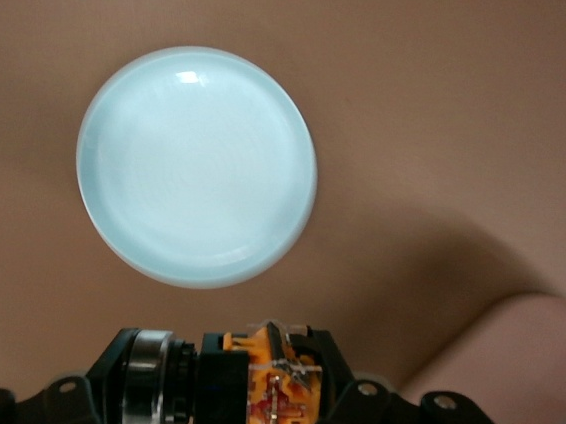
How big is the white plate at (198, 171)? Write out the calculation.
Physical span ≈ 19.5 cm
Opposite edges: (109, 80), (283, 254)
Span in pixels = sqrt((283 - 109)^2 + (254 - 80)^2) = 246 px
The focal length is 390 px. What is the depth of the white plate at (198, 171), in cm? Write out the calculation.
Depth = focal length * physical span / span in pixels = 390 * 19.5 / 246 = 30.9 cm
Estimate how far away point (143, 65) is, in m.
0.29
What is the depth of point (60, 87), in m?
0.31
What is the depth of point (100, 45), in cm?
29.9
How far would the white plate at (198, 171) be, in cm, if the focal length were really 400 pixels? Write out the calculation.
Depth = focal length * physical span / span in pixels = 400 * 19.5 / 246 = 31.7 cm
